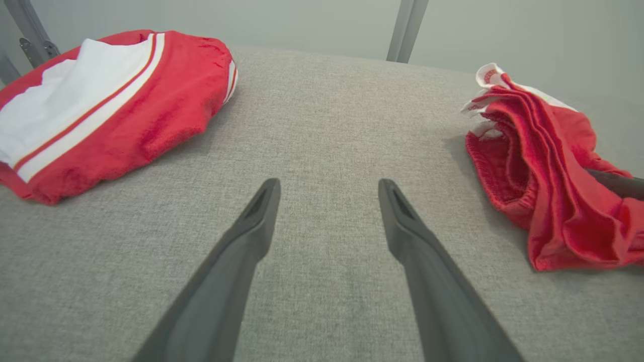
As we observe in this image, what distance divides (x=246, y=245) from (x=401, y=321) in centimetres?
10.6

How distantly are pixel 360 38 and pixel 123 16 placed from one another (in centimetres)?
63.2

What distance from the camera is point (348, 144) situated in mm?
215

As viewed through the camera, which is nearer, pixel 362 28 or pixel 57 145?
pixel 57 145

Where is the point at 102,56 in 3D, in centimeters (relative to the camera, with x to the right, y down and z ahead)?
(-18.5, -9.9, 19.8)

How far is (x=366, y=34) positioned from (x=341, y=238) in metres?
0.649

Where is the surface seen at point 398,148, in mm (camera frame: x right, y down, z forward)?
(67, -22, 217)

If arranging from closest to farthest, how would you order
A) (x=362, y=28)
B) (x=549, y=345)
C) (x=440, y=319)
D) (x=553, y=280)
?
1. (x=440, y=319)
2. (x=549, y=345)
3. (x=553, y=280)
4. (x=362, y=28)

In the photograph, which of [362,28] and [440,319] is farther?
[362,28]

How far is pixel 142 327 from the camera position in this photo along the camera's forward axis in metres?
0.118

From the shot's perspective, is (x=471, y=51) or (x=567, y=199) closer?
(x=567, y=199)

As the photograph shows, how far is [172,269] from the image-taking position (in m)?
0.136

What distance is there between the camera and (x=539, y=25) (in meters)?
0.621

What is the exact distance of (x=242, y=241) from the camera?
0.074m

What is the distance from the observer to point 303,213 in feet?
0.544

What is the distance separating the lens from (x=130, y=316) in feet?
0.392

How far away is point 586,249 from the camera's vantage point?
0.138 metres

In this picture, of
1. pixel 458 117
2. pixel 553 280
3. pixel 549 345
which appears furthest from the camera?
pixel 458 117

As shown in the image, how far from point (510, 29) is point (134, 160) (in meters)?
0.869

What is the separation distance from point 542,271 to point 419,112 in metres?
0.174

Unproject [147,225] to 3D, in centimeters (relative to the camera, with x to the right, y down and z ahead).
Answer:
(-10.9, 3.3, 15.0)

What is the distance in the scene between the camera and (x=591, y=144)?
0.625 ft

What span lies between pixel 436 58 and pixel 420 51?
0.053 m
